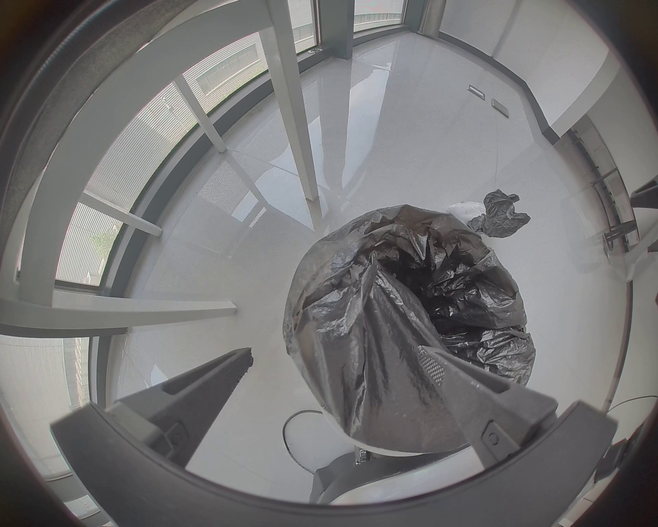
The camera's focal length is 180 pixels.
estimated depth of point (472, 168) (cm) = 43.4
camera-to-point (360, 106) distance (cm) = 48.4
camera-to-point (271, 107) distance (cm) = 49.1
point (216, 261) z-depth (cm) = 39.7
